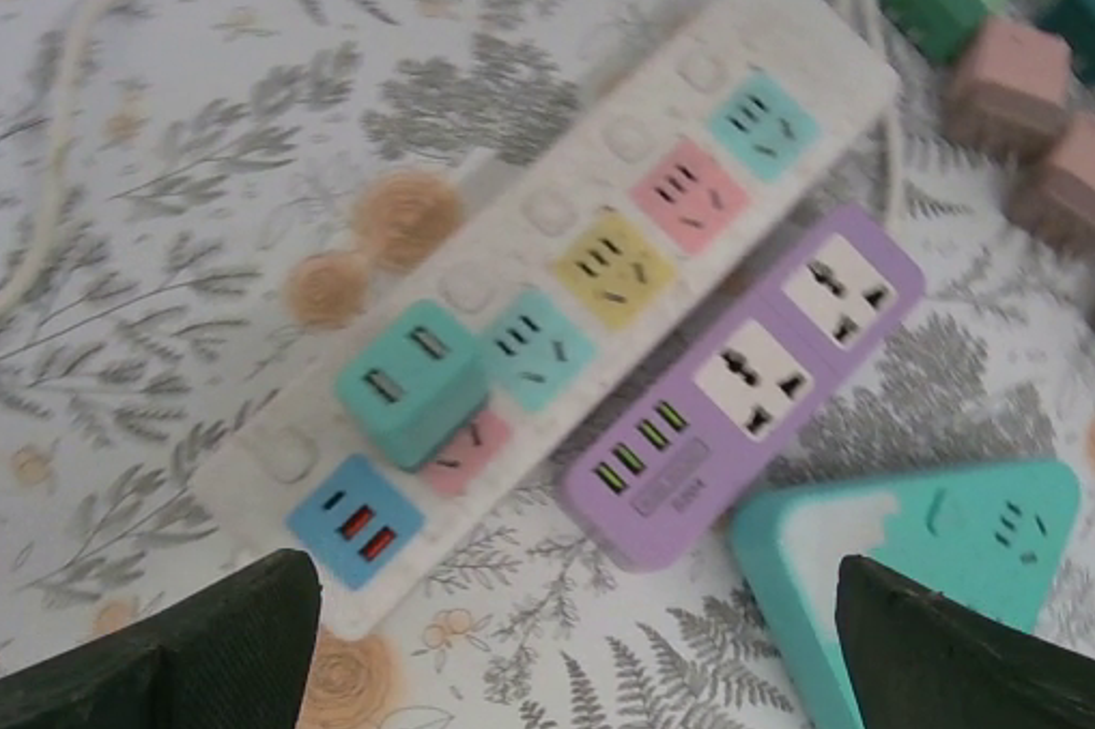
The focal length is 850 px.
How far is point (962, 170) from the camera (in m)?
0.363
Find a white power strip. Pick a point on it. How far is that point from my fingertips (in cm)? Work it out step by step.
Where the fingertips would meet: at (573, 570), depth ≈ 14.9 cm
White power strip: at (618, 149), depth ≈ 30.9 cm
Forward = object depth − fingertip depth = 30.9 − 14.9 = 16.0 cm
Right of the fingertips ≈ 1.8 cm
Down from the fingertips ≈ -13.5 cm
Straight-line distance = √(forward² + right² + down²) = √(16.0² + 1.8² + (-13.5)²) = 21.0 cm
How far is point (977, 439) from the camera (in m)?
0.347
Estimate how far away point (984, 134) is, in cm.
35.2
